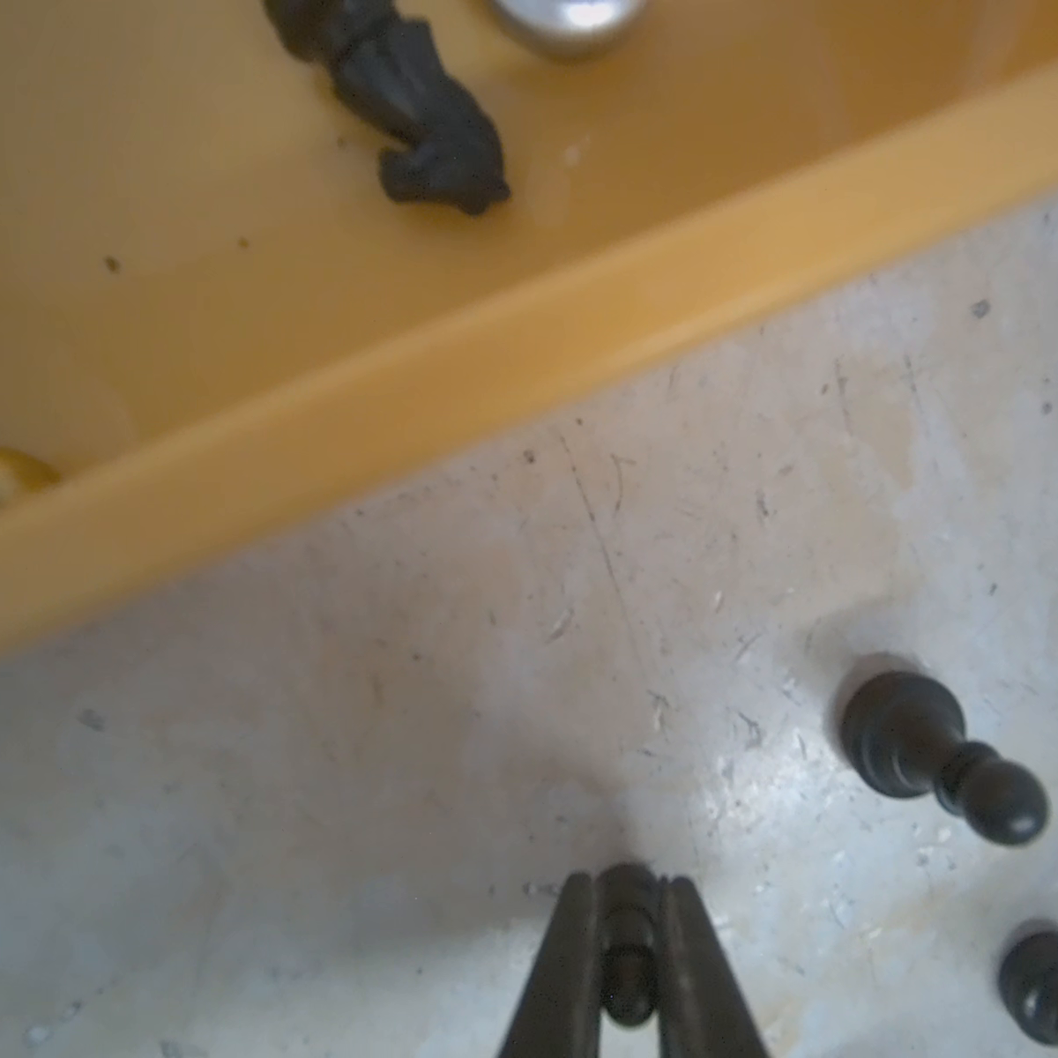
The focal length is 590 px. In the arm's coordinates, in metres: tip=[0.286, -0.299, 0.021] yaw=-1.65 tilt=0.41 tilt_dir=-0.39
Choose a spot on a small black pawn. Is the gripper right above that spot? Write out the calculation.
Small black pawn: pixel (629, 927)
Spot straight below the gripper: (608, 889)
Offset right in the picture ≈ 0.002 m
Offset up in the picture ≈ -0.004 m
Picture right, in the arm's axes = (cos(yaw), sin(yaw)) = (cos(-1.65), sin(-1.65)) = (-0.079, -0.997)
Picture up, in the arm's axes = (-sin(yaw), cos(yaw)) = (0.997, -0.079)
Move = offset right × picture right + offset up × picture up = 0.002 × (-0.079, -0.997) + (-0.004) × (0.997, -0.079) = (-0.004, -0.002) m
Target = tip + move = (0.286, -0.299) + (-0.004, -0.002) = (0.282, -0.301) m
Distance to move = √((-0.004)² + (-0.002)²) = 0.004 m
Lined up (within 0.02 m)? 0.004 < 0.02, so yes
